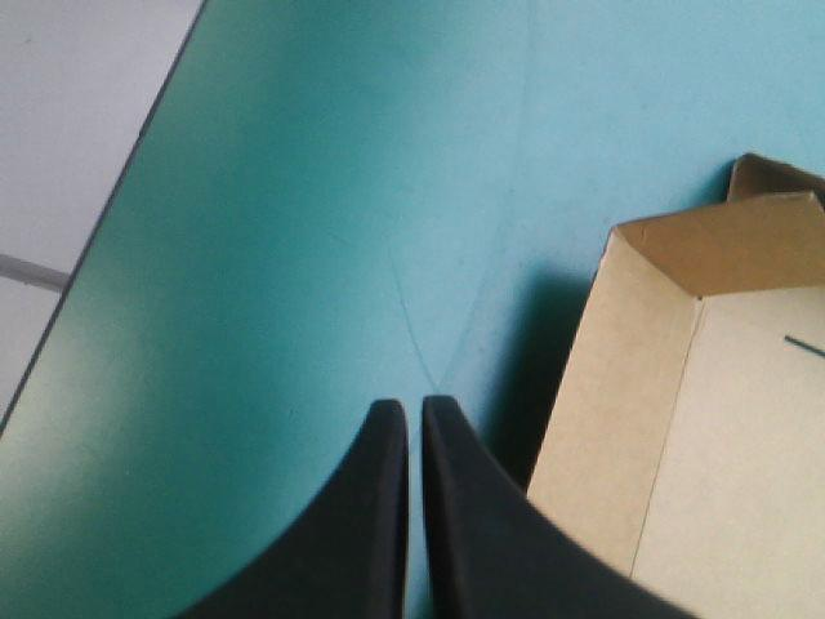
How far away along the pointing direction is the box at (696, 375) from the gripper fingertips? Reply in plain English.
Projected onto the approach axis, the distance from the fingertips to the box at (696, 375) comes to 22.5 cm.
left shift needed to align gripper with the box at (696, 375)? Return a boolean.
False
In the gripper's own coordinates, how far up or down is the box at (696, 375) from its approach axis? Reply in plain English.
The up/down offset of the box at (696, 375) from the tool axis, in gripper coordinates, is 11.3 cm down.
